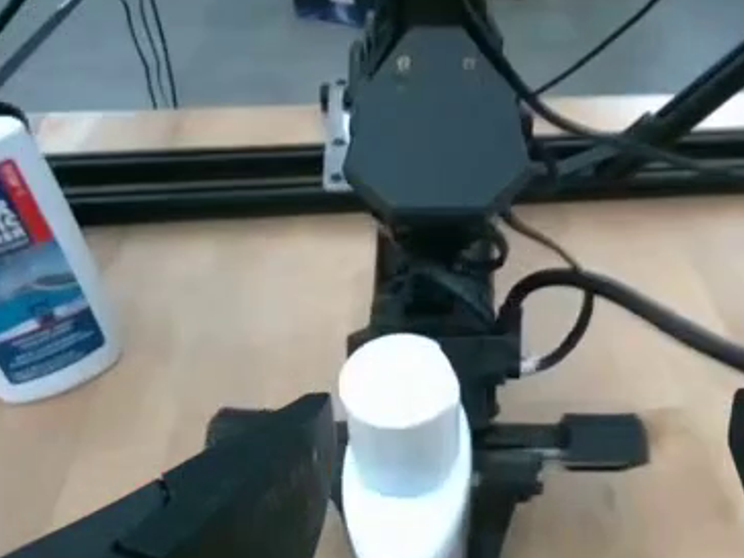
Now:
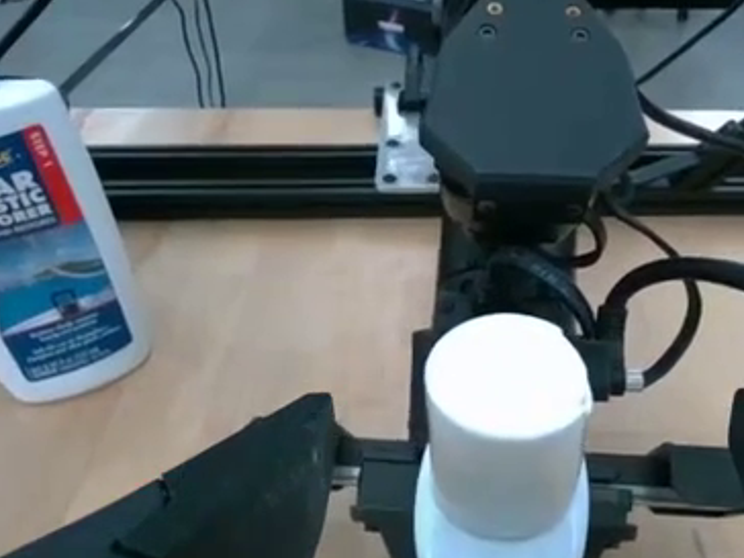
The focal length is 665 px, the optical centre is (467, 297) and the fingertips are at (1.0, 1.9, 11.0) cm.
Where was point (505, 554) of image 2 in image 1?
[403, 506]
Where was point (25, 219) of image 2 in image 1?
[1, 242]
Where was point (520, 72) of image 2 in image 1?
[429, 121]
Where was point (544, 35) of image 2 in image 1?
[446, 85]
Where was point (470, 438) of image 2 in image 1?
[371, 428]
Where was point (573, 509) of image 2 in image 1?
[455, 472]
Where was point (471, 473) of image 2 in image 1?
[374, 451]
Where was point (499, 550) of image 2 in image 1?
[398, 503]
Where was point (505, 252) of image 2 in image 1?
[421, 265]
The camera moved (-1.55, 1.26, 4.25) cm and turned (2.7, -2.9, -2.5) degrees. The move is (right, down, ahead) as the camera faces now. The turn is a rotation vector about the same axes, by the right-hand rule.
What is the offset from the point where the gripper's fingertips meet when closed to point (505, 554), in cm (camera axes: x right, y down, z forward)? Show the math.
Same point in image 1: (403, 506)
Lens distortion: small
Corrected for the turn = (403, 506) rotated by (-2.7, 2.9, 2.5) degrees = (426, 538)
Parallax in x = 426 - 505 = -79 px
Pixels from centre = 426 - 467 = -41 px
Depth = (focal length × move right - pixels from centre × move ahead) / parallax = (665 × (-1.55) - (-41) × 4.25) / (-79) = (-1030.75 - (-174.25)) / (-79) = -856.5 / (-79) = 10.8 cm
Right of the camera = (x - centre x) × depth / focal length = (505 - 467) × 10.8 / 665 = 0.6 cm
Down from the camera = (y - centre y) × depth / focal length = (554 - 297) × 10.8 / 665 = 4.2 cm
Offset = (right, down, depth) - fingertips = (0.6, 4.2, 10.8) - (1.0, 1.9, 11.0) = (-0.4, 2.3, -0.2) cm
Between the fingers? no
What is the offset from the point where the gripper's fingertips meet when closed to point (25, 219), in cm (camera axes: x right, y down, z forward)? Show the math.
Same point in image 1: (1, 242)
Lens distortion: small
Corrected for the turn = (1, 242) rotated by (-2.7, 2.9, 2.5) degrees = (53, 256)
Parallax in y = 256 - 219 = 37 px
Pixels from centre = 256 - 297 = -41 px
Depth = (focal length × move down - pixels from centre × move ahead) / parallax = (665 × 1.26 - (-41) × 4.25) / 37 = (837.9 - (-174.25)) / 37 = 1012.15 / 37 = 27.4 cm
Right of the camera ≈ -18.5 cm
Down from the camera ≈ -3.2 cm
Offset = (right, down, depth) - fingertips = (-18.5, -3.2, 27.4) - (1.0, 1.9, 11.0) = (-19.5, -5.1, 16.4) cm
Between the fingers? no
